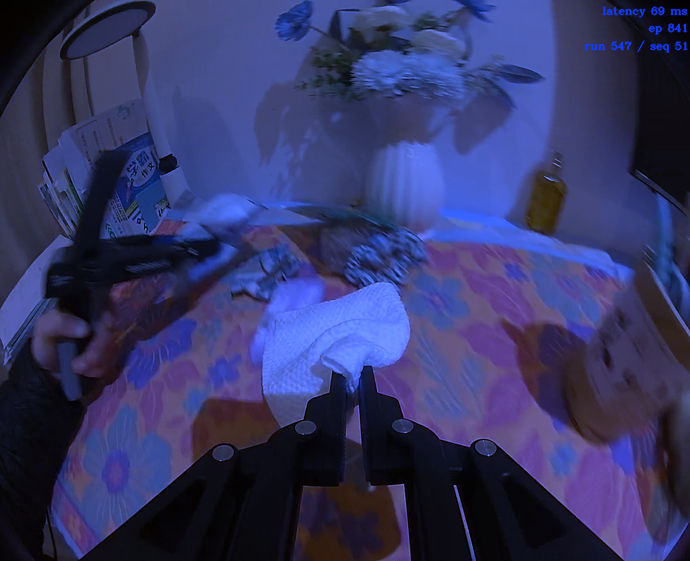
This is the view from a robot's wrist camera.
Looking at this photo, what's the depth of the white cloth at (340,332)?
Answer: Approximately 138mm
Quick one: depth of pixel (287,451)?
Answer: Approximately 65mm
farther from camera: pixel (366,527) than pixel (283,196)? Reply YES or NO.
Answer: NO
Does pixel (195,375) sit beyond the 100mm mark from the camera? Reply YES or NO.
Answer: YES
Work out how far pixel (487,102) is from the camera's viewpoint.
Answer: Approximately 238mm
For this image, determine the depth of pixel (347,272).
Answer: Approximately 247mm
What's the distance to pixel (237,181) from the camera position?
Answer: Approximately 420mm
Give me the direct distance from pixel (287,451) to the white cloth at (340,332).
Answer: Approximately 79mm
